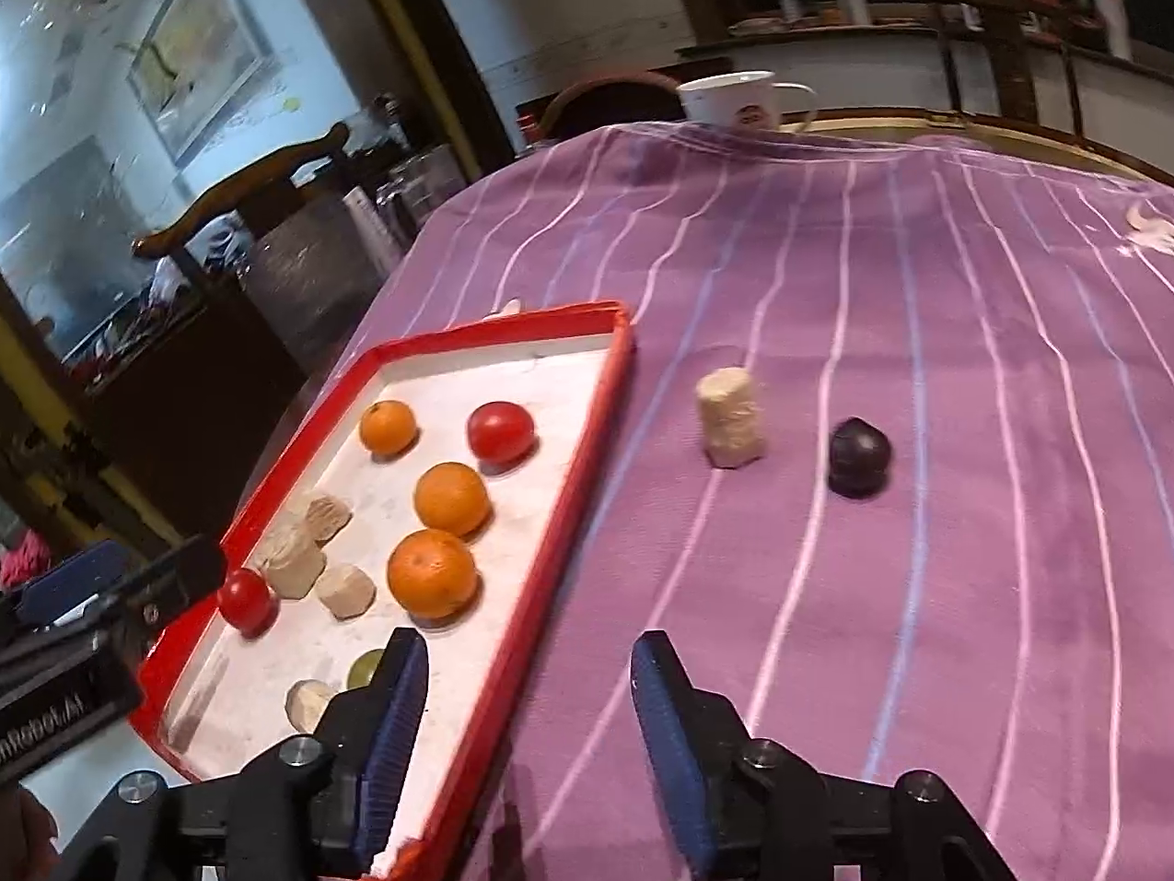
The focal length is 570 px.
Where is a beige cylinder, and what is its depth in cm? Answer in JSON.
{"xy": [733, 418], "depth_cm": 21.2}
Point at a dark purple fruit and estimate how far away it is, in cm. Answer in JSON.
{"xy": [859, 457], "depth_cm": 18.2}
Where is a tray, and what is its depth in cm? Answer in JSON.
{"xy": [581, 469], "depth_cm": 22.3}
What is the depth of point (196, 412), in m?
1.057
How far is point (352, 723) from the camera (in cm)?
8.2
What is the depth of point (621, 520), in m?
0.229
